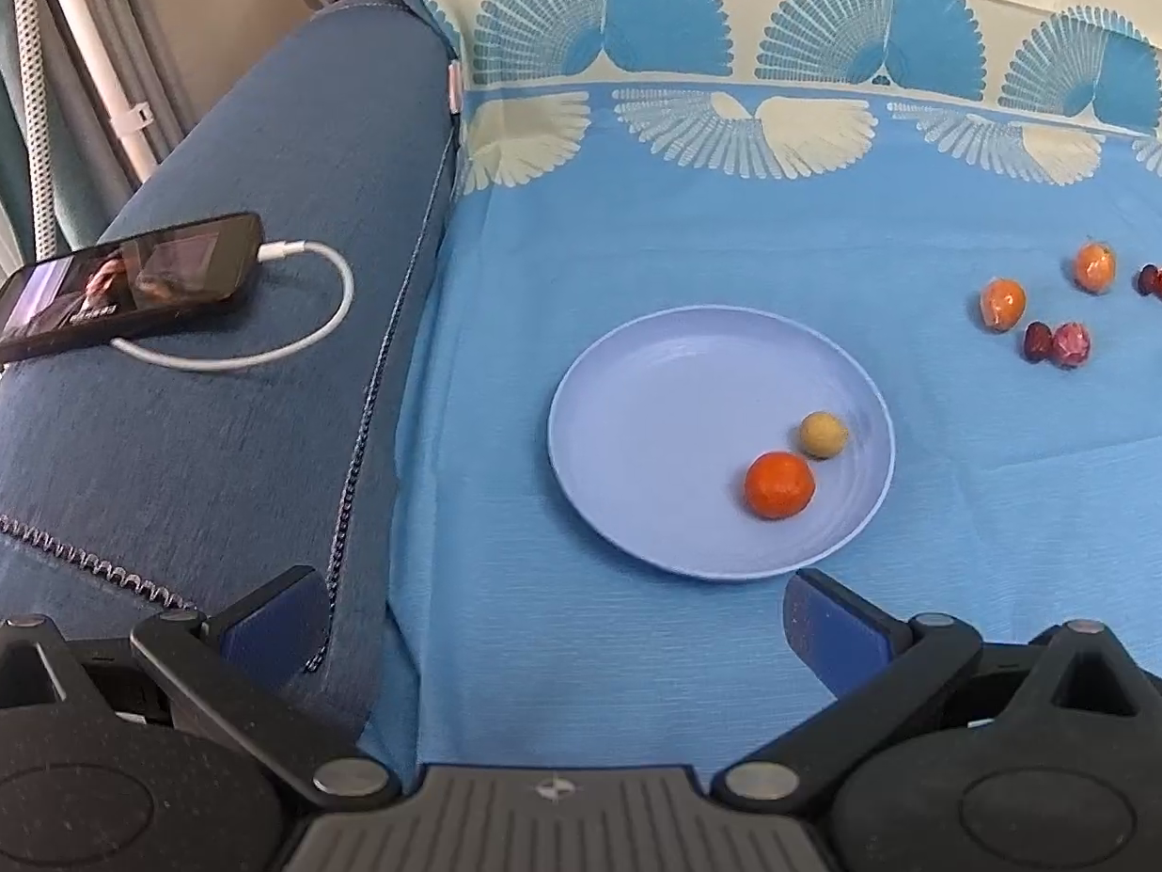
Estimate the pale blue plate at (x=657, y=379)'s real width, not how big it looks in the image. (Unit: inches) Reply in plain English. 7.9 inches, roughly.
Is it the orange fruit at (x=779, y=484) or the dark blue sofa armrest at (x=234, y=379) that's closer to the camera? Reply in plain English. The dark blue sofa armrest is nearer the lens.
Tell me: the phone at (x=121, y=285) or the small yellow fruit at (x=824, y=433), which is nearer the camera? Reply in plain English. The nearer one is the phone.
